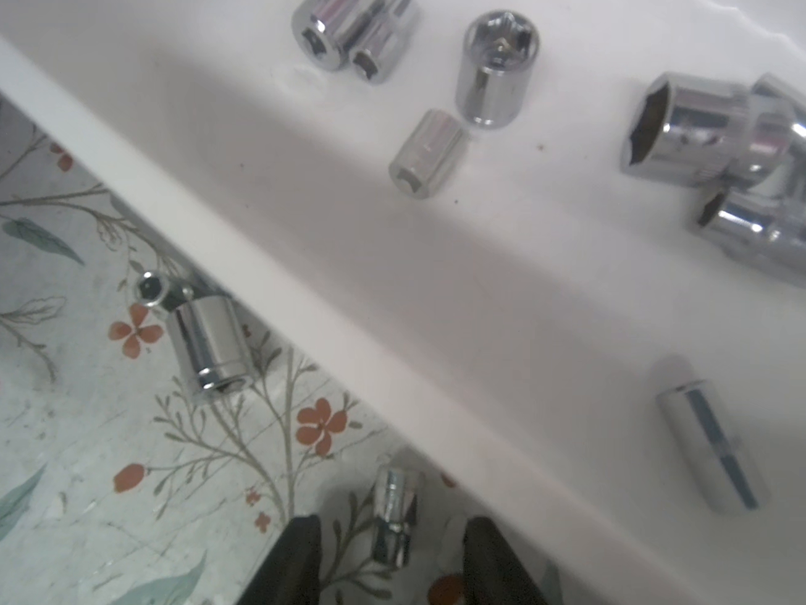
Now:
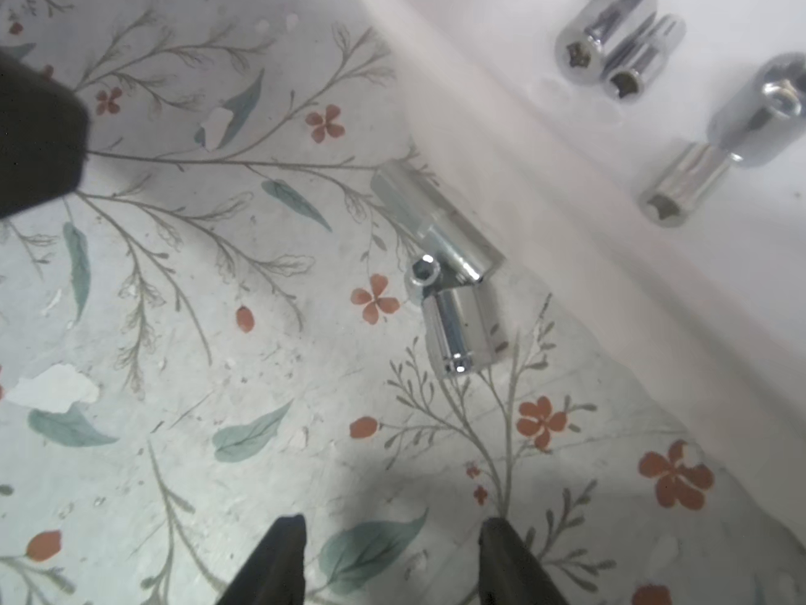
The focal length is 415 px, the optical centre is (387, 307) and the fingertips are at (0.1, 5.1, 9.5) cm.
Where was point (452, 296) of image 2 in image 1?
[194, 308]
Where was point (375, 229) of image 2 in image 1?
[133, 253]
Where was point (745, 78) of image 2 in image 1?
[463, 42]
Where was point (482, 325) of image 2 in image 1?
[235, 334]
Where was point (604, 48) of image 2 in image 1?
[333, 31]
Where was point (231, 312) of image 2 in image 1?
out of view
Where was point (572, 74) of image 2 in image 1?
[319, 61]
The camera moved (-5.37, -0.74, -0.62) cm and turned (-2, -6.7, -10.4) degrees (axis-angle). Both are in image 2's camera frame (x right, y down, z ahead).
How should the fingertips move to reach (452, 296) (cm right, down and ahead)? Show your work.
In image 1: (194, 308)
Lens distortion: small
Corrected for the turn = (194, 308) rotated by (2, 6.7, 10.4) degrees = (254, 265)
Parallax in x = 254 - 452 = -198 px
Pixels from centre = 254 - 387 = -133 px
Depth = (focal length * move right - pixels from centre * move ahead) / parallax = (415 * (-5.37) - (-133) * (-0.62)) / (-198) = (-2228.55 - 82.46) / (-198) = -2311.01 / (-198) = 11.7 cm
Right of the camera = (x - centre x) * depth / focal length = (452 - 387) * 11.7 / 415 = 1.8 cm
Down from the camera = (y - centre y) * depth / focal length = (296 - 307) * 11.7 / 415 = -0.3 cm
From the fingertips = (right, down, depth) - fingertips = (1.8, -0.3, 11.7) - (0.1, 5.1, 9.5) = (1.7, -5.4, 2.2) cm
Between the fingers? no
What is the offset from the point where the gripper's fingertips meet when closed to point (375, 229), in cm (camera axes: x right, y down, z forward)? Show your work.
In image 1: (133, 253)
Lens distortion: small
Corrected for the turn = (133, 253) rotated by (2, 6.7, 10.4) degrees = (208, 203)
Parallax in x = 208 - 375 = -167 px
Pixels from centre = 208 - 387 = -179 px
Depth = (focal length * move right - pixels from centre * move ahead) / parallax = (415 * (-5.37) - (-179) * (-0.62)) / (-167) = (-2228.55 - 110.98) / (-167) = -2339.53 / (-167) = 14.0 cm
Right of the camera: about -0.4 cm
Down from the camera: about -2.4 cm
From the fingertips = (right, down, depth) - fingertips = (-0.4, -2.4, 14.0) - (0.1, 5.1, 9.5) = (-0.5, -7.5, 4.5) cm
Between the fingers? no
